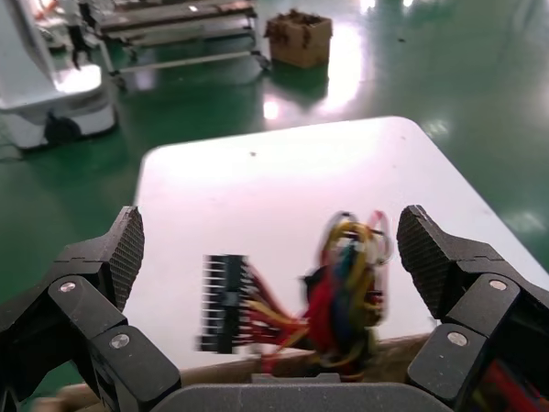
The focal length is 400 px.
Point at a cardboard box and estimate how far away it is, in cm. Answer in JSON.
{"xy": [300, 31], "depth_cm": 266.4}
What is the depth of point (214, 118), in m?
2.429
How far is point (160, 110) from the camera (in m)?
2.588
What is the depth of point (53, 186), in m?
2.086
